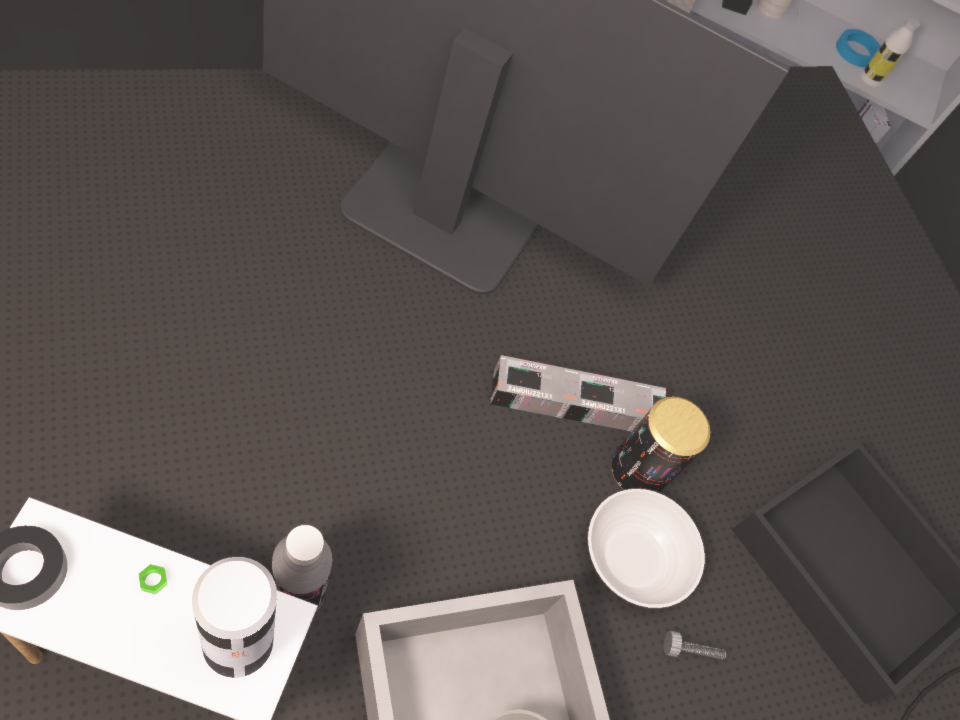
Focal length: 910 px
From the lens, the nut at column 149, row 571 is about seventy centimetres away.
The can at column 235, row 615 sits fifty-seven centimetres from the camera.
The z-distance from the camera to the bowl at column 646, row 548 is ninety-seven centimetres.
Taking depth into account, the can at column 235, row 615 and the bowl at column 646, row 548 are fifty-two centimetres apart.
The actual distance between pixel column 526, row 382 and the nut at column 149, row 571 is close to forty-five centimetres.
In camera coordinates, pixel column 526, row 382 has a depth of one hundred centimetres.
In camera coordinates, pixel column 577, row 177 has a depth of ninety-eight centimetres.
From where the picture was taken, pixel column 879, row 620 is about ninety-eight centimetres away.
